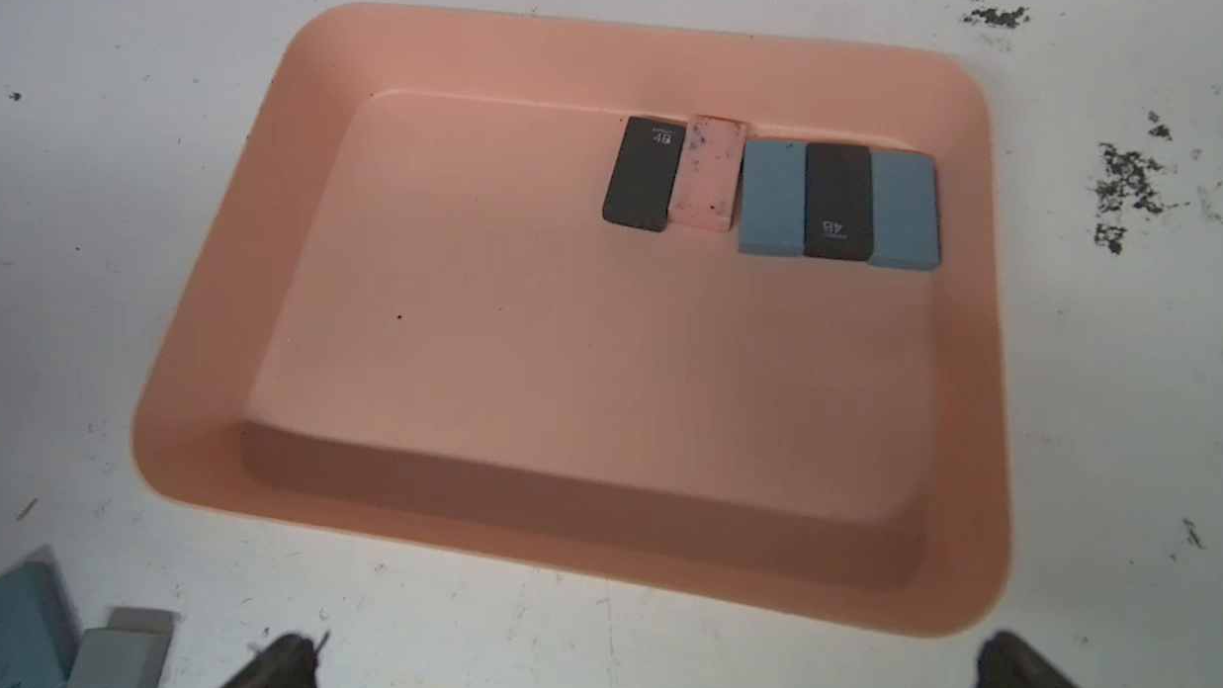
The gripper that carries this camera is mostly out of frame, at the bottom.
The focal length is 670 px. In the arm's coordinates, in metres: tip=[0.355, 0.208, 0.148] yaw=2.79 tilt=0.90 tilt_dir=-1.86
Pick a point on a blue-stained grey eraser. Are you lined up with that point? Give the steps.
Blue-stained grey eraser: pixel (773, 158)
Spot straight below the gripper: (681, 646)
Offset right in the image ≈ 0.040 m
Offset up in the image ≈ 0.165 m
Image right, in the arm's axes = (cos(yaw), sin(yaw)) = (cos(2.79), sin(2.79)) = (-0.939, 0.344)
Image up, in the arm's axes = (-sin(yaw), cos(yaw)) = (-0.344, -0.939)
Move = offset right · image right + offset up · image up = 0.040 · (-0.939, 0.344) + 0.165 · (-0.344, -0.939) = (-0.094, -0.141) m
Target = tip + move = (0.355, 0.208) + (-0.094, -0.141) = (0.261, 0.067) m
Distance to move = √((-0.094)² + (-0.141)²) = 0.169 m
Lined up (within 0.02 m)? 0.169 ≥ 0.02, so no
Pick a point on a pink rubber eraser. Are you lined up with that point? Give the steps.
Pink rubber eraser: pixel (714, 137)
Spot straight below the gripper: (681, 646)
Offset right in the image ≈ 0.017 m
Offset up in the image ≈ 0.175 m
Image right, in the arm's axes = (cos(yaw), sin(yaw)) = (cos(2.79), sin(2.79)) = (-0.939, 0.344)
Image up, in the arm's axes = (-sin(yaw), cos(yaw)) = (-0.344, -0.939)
Move = offset right · image right + offset up · image up = 0.017 · (-0.939, 0.344) + 0.175 · (-0.344, -0.939) = (-0.076, -0.158) m
Target = tip + move = (0.355, 0.208) + (-0.076, -0.158) = (0.279, 0.050) m
Distance to move = √((-0.076)² + (-0.158)²) = 0.175 m
Lined up (within 0.02 m)? 0.175 ≥ 0.02, so no
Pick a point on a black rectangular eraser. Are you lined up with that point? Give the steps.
Black rectangular eraser: pixel (655, 141)
Spot straight below the gripper: (681, 646)
Offset right in the image ≈ -0.007 m
Offset up in the image ≈ 0.173 m
Image right, in the arm's axes = (cos(yaw), sin(yaw)) = (cos(2.79), sin(2.79)) = (-0.939, 0.344)
Image up, in the arm's axes = (-sin(yaw), cos(yaw)) = (-0.344, -0.939)
Move = offset right · image right + offset up · image up = -0.007 · (-0.939, 0.344) + 0.173 · (-0.344, -0.939) = (-0.053, -0.165) m
Target = tip + move = (0.355, 0.208) + (-0.053, -0.165) = (0.302, 0.043) m
Distance to move = √((-0.053)² + (-0.165)²) = 0.173 m
Lined up (within 0.02 m)? 0.173 ≥ 0.02, so no
